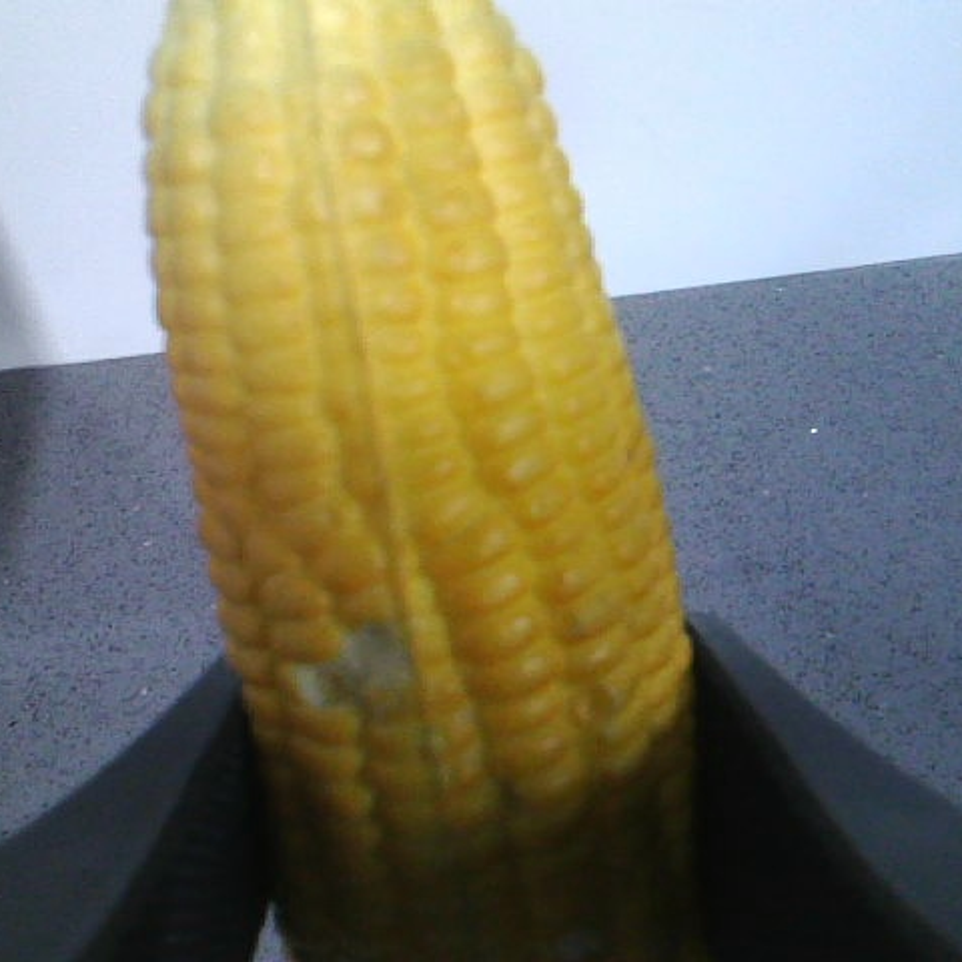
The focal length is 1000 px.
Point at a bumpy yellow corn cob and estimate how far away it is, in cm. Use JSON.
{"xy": [419, 502], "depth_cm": 8.7}
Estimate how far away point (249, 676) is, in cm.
9.6
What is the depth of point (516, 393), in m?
0.088
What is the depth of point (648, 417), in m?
0.549
